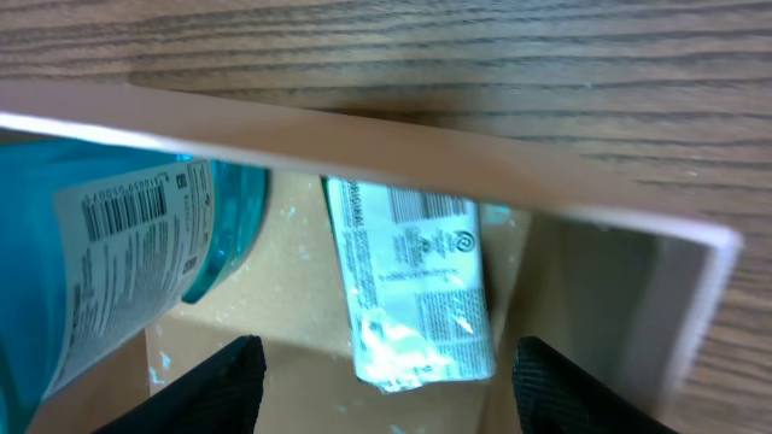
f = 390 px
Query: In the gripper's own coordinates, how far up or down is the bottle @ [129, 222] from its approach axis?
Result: up: 2.8 cm
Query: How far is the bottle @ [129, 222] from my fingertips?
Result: 7.2 cm
